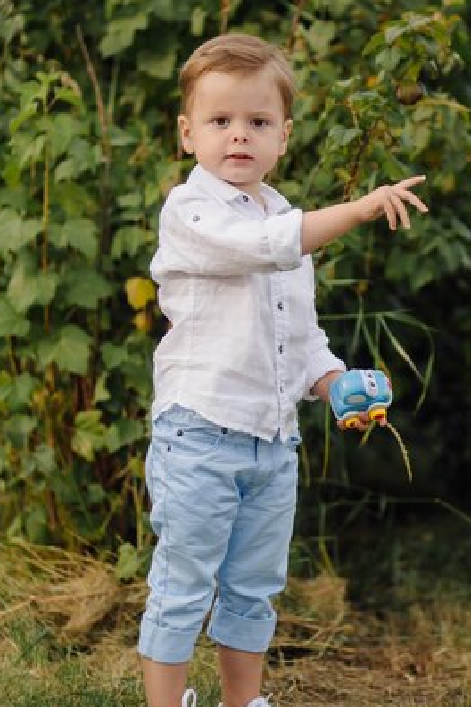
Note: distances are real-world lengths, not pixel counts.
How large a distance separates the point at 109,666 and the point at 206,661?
230mm

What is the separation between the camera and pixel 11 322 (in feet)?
12.9

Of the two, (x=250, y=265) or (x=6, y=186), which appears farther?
(x=6, y=186)

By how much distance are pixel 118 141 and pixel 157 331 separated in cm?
52

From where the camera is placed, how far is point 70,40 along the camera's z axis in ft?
14.7

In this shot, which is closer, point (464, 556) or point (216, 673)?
point (216, 673)

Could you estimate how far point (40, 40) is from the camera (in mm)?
4386

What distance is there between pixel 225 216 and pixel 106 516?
1.52m

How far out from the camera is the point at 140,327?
158 inches

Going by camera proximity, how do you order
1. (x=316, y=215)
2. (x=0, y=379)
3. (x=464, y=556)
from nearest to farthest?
1. (x=316, y=215)
2. (x=0, y=379)
3. (x=464, y=556)

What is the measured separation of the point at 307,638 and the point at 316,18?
5.44 feet

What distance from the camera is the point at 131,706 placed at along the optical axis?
3.31 metres

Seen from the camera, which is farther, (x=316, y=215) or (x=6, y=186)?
(x=6, y=186)

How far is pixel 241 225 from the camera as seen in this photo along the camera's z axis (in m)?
2.85

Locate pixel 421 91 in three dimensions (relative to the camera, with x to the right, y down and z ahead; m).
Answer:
(0.43, -0.60, 3.65)

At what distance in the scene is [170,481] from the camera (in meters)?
2.98

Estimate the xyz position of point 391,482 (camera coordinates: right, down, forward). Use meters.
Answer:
(0.52, 0.43, 5.32)

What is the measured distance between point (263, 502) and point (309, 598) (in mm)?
1227

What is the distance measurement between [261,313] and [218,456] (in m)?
0.28

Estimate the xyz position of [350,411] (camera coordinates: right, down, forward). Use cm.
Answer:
(21, 11, 295)

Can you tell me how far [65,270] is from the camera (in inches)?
156

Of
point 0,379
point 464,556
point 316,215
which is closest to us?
point 316,215

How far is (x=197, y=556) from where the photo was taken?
2987 mm
